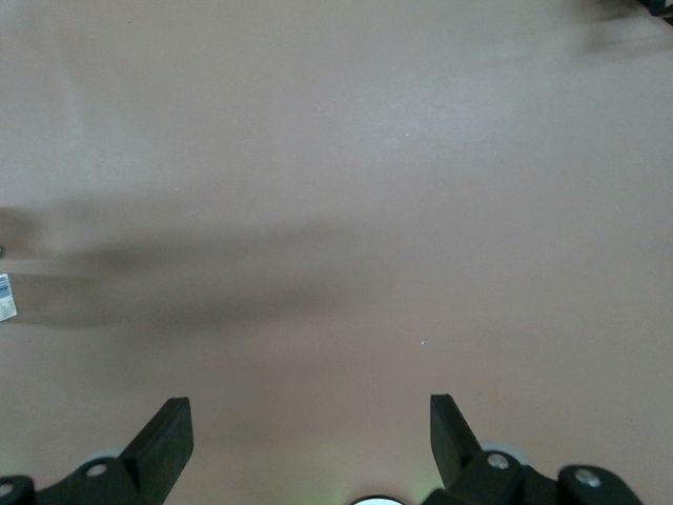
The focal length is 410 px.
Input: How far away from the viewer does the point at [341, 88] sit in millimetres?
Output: About 559mm.
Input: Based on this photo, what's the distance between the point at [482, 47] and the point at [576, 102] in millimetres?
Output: About 148mm.
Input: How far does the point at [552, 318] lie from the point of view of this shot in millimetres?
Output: About 612mm.
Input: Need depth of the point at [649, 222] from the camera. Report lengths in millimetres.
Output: About 572mm.
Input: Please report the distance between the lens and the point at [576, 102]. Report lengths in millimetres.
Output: About 543mm.
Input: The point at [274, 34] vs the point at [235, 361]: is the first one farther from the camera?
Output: No.
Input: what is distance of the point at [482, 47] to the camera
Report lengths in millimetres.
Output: About 535mm.
